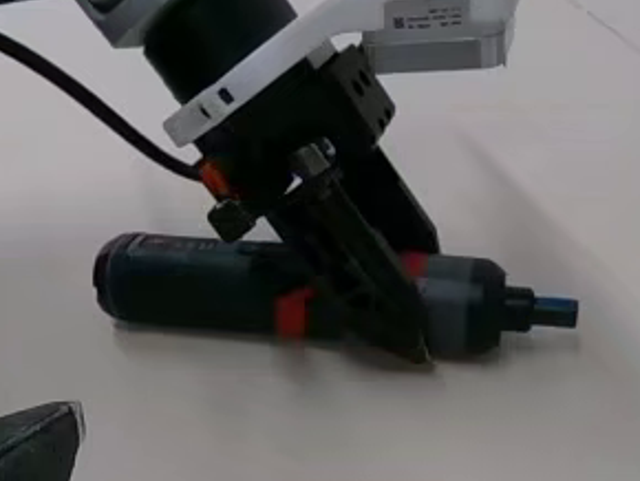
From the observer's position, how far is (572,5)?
1.809 ft

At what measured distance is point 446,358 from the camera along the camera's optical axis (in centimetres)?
30.6

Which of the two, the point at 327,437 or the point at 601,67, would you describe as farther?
the point at 601,67

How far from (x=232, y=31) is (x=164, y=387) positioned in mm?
124

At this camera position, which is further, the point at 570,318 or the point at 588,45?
the point at 588,45

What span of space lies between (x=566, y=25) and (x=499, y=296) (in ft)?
0.944

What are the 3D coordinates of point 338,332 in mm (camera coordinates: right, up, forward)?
(7, -33, 308)

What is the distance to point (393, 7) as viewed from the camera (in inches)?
10.03

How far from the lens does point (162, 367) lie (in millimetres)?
317

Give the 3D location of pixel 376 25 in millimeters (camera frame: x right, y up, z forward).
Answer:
(16, 61, 258)

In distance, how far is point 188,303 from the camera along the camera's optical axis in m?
0.315

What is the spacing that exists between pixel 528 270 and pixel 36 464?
0.923 feet

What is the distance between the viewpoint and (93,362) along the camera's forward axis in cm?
32.3

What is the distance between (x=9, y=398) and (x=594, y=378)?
209mm

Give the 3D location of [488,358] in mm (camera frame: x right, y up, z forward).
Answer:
(60, -42, 305)

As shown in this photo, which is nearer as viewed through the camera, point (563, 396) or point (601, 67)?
point (563, 396)

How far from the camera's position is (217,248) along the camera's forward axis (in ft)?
1.039

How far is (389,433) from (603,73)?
0.912 ft

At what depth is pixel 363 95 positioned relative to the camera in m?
0.282

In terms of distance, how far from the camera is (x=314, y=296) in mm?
303

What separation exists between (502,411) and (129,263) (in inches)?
5.65
